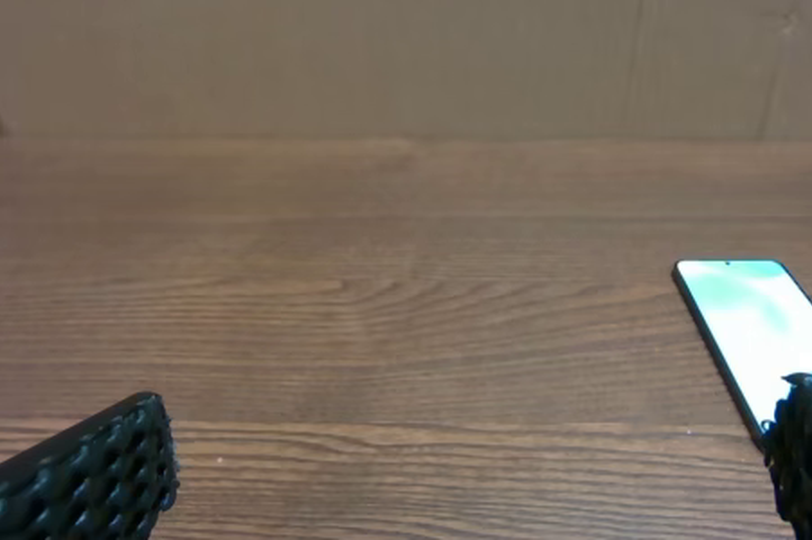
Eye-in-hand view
Which way, and how far, should the hand shift sideways to be centered on the phone at 787,339? Lining my fingers up with the phone at 787,339 takes a sideways move of 193 millimetres right.
